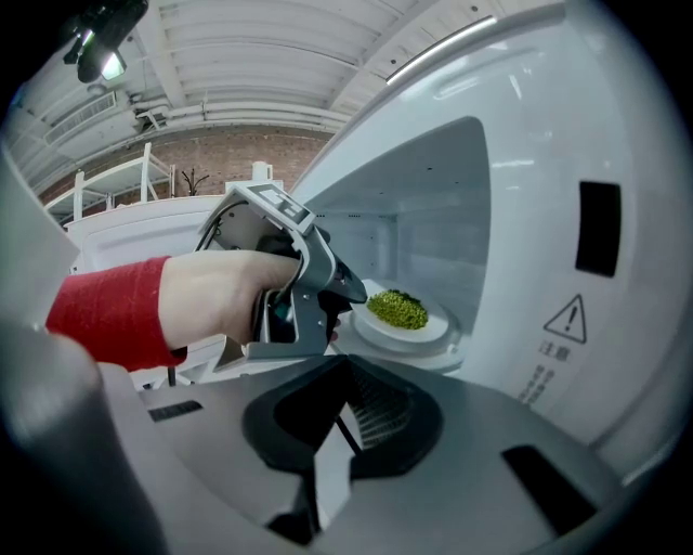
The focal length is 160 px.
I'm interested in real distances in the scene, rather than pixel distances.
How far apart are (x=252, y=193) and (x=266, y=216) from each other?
2.2 cm

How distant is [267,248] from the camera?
0.468ft

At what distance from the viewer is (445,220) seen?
289 millimetres

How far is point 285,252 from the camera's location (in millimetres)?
144

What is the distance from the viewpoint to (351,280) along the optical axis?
19.3 centimetres

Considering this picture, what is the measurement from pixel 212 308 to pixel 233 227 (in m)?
0.08

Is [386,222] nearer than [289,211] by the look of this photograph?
No

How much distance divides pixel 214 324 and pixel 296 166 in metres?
2.28

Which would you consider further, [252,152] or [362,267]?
[252,152]

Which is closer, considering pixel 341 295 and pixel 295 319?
pixel 295 319

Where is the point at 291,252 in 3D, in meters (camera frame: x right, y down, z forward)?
(-0.049, -0.020, 0.143)

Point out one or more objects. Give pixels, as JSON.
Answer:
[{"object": "turntable", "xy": [459, 350]}, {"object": "control panel", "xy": [598, 228]}, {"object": "warning label", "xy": [566, 319]}, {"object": "white plate", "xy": [408, 335]}]

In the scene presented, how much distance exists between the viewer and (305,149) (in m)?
1.79

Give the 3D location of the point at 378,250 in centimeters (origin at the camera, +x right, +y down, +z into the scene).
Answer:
(8.1, -5.9, 39.7)

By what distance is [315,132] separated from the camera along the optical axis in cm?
178.1

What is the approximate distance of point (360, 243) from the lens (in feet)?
1.21

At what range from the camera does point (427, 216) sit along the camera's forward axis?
32.1 centimetres

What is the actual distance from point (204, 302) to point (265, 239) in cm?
7.7
